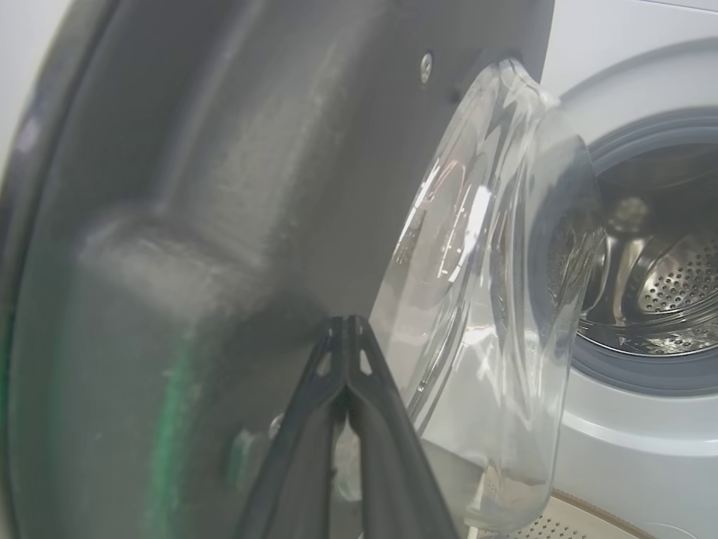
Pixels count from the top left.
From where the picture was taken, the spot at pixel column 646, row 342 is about 45 cm away.
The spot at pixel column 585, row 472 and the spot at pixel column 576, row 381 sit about 14 cm from each other.
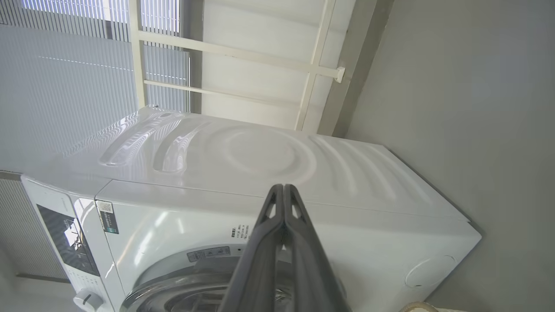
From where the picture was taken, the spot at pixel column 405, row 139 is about 68 cm away.
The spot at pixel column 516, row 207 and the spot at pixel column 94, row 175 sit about 72 cm from each other.
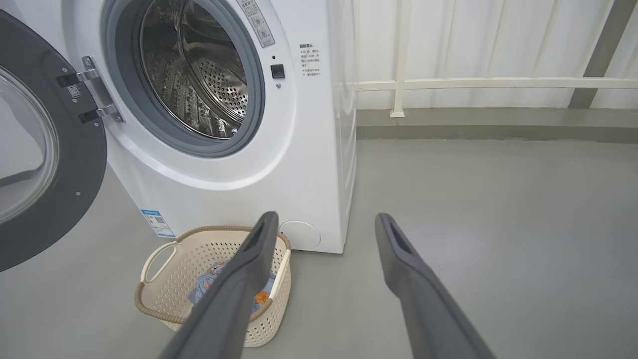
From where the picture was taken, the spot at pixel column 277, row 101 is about 43 cm away.
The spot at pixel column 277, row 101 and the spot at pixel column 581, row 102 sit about 140 cm from each other.
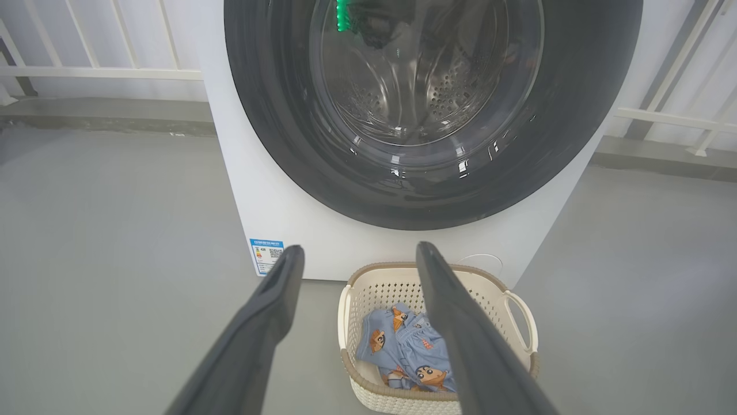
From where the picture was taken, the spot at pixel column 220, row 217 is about 78 cm away.
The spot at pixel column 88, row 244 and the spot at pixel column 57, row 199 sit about 29 cm from each other.
